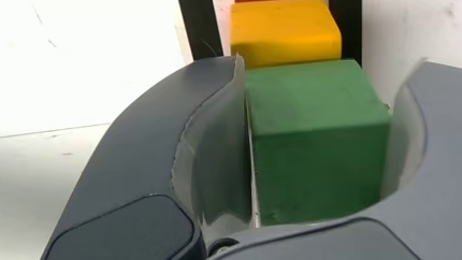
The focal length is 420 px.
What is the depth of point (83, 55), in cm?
24.1
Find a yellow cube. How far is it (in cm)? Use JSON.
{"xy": [287, 31], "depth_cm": 15.5}
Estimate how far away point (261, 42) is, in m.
0.150
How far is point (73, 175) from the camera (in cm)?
29.6
